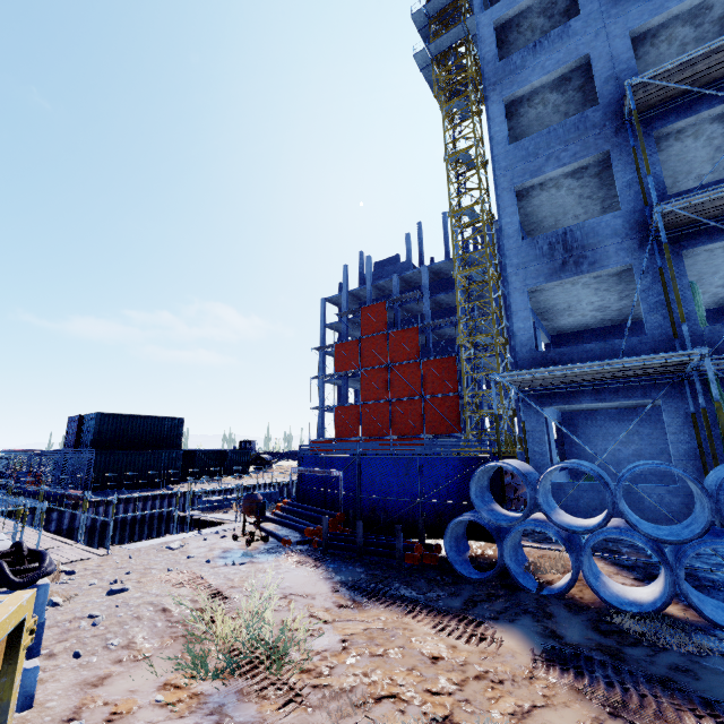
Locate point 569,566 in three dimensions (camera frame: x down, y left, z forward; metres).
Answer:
(4.11, -4.18, 7.29)

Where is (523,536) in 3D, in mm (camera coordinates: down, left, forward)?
(4632, -4272, 9594)

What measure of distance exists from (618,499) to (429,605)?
3.68 metres

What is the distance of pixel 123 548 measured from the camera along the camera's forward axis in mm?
9789

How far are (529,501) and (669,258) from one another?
6.90 meters

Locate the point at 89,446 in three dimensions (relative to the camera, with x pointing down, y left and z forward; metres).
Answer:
(5.69, 18.37, 24.44)

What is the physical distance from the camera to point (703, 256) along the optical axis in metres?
11.2

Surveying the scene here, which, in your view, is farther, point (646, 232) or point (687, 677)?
point (646, 232)

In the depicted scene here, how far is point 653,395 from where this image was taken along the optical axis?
977 cm

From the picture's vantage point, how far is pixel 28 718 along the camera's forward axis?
357 cm

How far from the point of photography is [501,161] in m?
13.6

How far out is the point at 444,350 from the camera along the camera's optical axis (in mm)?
44125

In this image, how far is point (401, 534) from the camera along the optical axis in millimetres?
7867

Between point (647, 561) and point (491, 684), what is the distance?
4.75 metres

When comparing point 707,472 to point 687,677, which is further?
point 707,472

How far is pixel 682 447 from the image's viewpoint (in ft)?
30.3

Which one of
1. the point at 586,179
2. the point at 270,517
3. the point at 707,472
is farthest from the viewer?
the point at 586,179

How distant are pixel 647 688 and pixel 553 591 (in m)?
2.36

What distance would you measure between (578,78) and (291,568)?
19201 mm

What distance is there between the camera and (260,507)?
9.97 meters

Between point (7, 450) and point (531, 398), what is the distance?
3133 cm

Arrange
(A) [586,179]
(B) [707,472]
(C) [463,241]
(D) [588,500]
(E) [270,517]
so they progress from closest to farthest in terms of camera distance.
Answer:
(B) [707,472] < (D) [588,500] < (E) [270,517] < (A) [586,179] < (C) [463,241]
